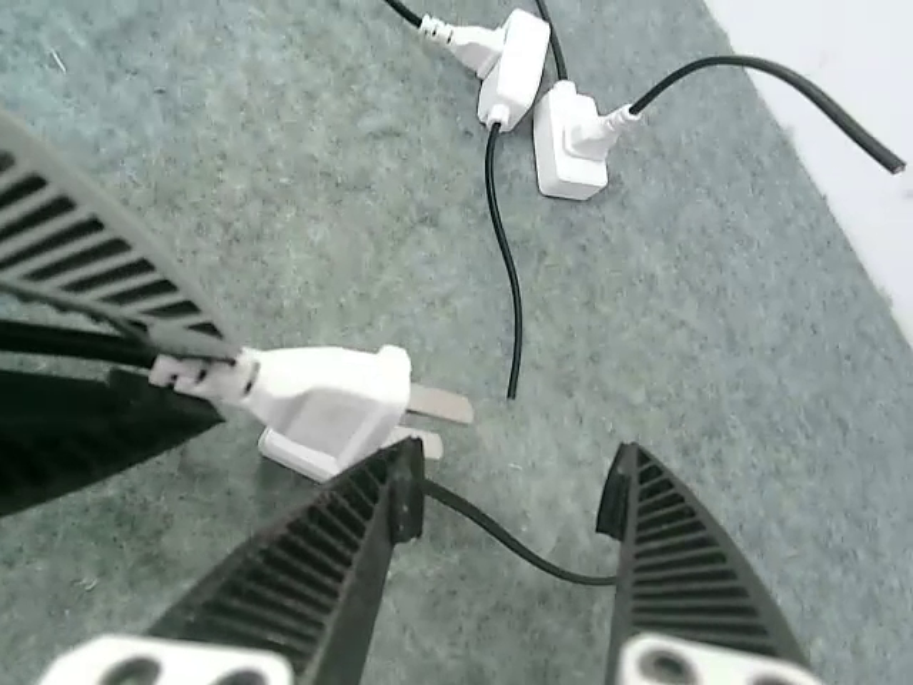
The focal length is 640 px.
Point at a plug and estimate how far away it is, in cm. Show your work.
Pixel: (575, 139)
Edges: (547, 194), (594, 101)
Size in pixels = sqrt((594 - 547)^2 + (194 - 101)^2) = 104 px
Physical size: about 5.3 cm
Distance from the camera = focal length * physical size / size in pixels = 640 * 5.3 / 104 = 32.6 cm
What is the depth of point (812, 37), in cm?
38.3
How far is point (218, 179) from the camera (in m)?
0.255
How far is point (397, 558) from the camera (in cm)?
24.5
